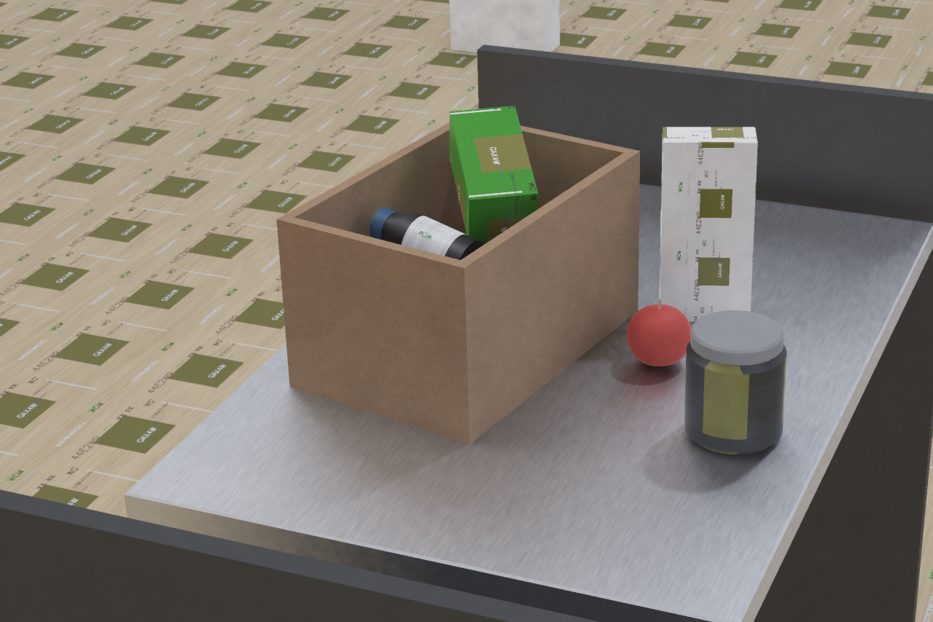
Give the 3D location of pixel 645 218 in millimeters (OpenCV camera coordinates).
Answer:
(195, -101, 2101)

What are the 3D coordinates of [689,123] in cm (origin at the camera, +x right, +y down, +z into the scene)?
(25.1, -21.1, 216.9)

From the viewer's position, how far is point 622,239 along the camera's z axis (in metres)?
1.838

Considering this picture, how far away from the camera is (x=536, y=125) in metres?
2.246

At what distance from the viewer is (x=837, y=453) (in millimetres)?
2276

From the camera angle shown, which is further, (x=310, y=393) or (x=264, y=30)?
(x=264, y=30)

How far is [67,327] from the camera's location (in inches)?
142.25

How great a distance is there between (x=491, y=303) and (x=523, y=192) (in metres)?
0.136

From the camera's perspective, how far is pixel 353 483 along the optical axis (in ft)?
5.339

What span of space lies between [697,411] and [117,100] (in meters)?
3.287

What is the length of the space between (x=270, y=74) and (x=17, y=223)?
100.1cm

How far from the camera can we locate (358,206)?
178.9 centimetres

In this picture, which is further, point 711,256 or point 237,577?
point 711,256

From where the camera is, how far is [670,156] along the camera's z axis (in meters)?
1.802

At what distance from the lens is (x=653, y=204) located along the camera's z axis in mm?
2136

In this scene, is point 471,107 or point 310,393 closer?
point 310,393

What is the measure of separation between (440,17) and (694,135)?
3.482 meters
